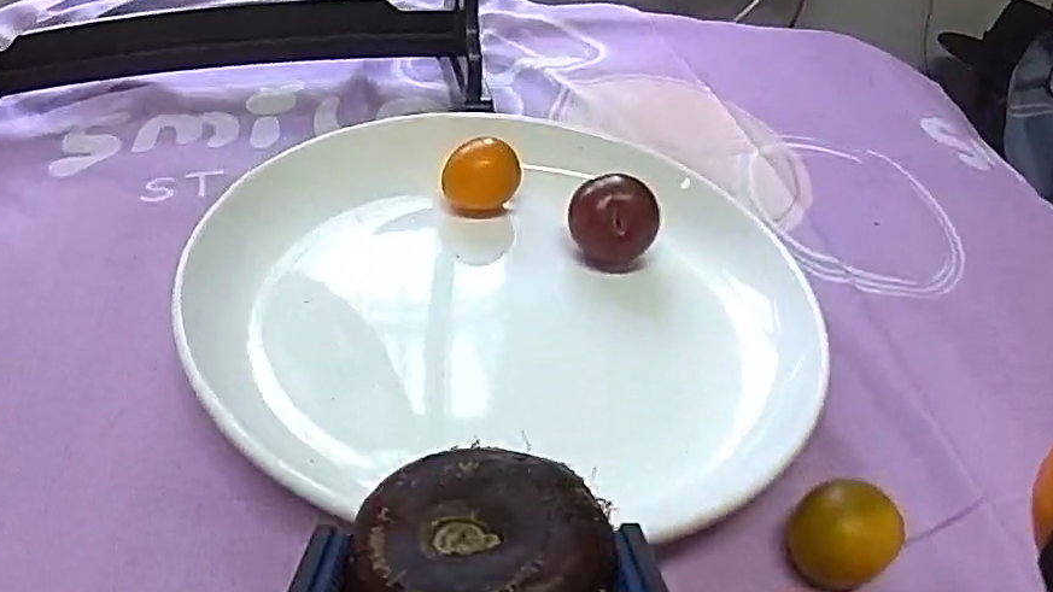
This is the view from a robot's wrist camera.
- Towing the small orange tomato located at (480, 173) and the yellow-green fruit located at (843, 531) away from the lens together, is the yellow-green fruit located at (843, 531) the trailing one?
A) yes
B) no
- A
- To get the dark red plum sliding toward the yellow-green fruit located at (843, 531), which side of it do I hit, right or left, camera view?
A) right
B) left
- B
- With only leftward moves allowed in the camera's view, which of the dark red plum or the yellow-green fruit located at (843, 531) should be moved to close the gap between them?
A) the dark red plum
B) the yellow-green fruit
- B
- If the camera turned away from the white plate located at (267, 340) by mistake, from which edge of the view would the white plate located at (267, 340) leave, left or right?
A) right
B) left
- B
- Suppose a robot must pull the white plate located at (267, 340), not push it, so it lines up with the image centre. Which side of the white plate located at (267, 340) should the gripper hold, right or left?
A) left
B) right
- B
